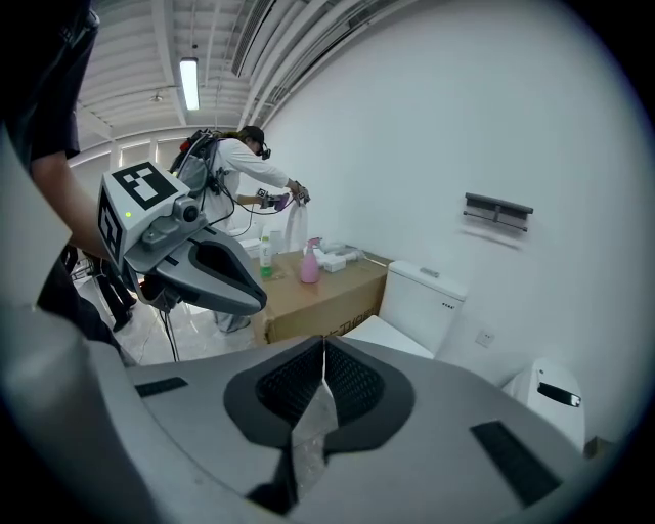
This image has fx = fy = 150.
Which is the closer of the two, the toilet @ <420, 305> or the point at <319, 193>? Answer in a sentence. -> The toilet @ <420, 305> is in front.
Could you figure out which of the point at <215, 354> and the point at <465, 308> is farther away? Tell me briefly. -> The point at <215, 354>, by depth.
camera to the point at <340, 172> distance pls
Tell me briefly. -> About 120.5 cm.
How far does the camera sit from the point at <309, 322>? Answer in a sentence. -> I'd say 56.0 cm.
